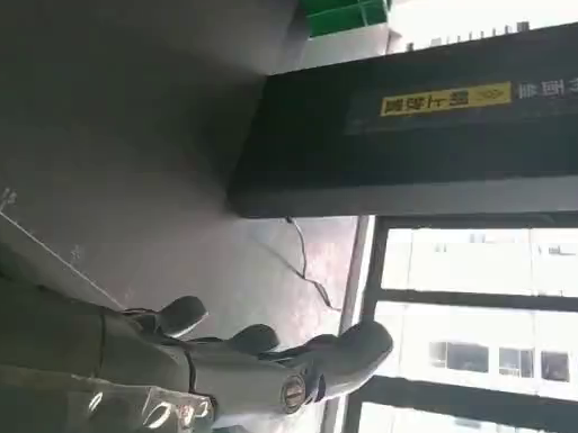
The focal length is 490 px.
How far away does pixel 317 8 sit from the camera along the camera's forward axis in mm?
591

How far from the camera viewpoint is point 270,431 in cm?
54.9

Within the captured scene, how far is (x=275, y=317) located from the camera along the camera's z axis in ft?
1.78

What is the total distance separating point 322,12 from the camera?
592 mm

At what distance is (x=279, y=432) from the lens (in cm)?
57.7
